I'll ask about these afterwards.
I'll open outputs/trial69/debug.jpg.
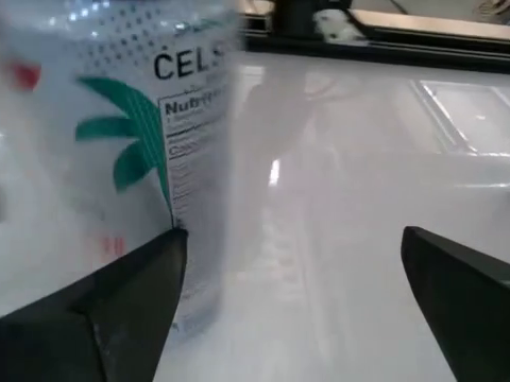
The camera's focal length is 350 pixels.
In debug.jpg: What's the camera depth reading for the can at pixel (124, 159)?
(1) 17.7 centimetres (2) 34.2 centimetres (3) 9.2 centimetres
3
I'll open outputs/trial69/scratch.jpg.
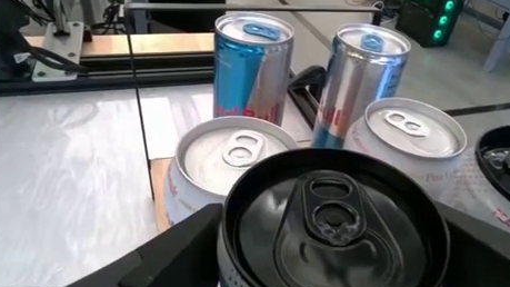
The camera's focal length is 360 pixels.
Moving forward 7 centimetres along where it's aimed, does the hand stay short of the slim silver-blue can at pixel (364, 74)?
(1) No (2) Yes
2
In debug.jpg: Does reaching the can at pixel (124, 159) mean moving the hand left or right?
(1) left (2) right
1
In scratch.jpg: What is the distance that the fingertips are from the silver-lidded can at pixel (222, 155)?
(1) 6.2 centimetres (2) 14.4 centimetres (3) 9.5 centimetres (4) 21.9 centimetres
1
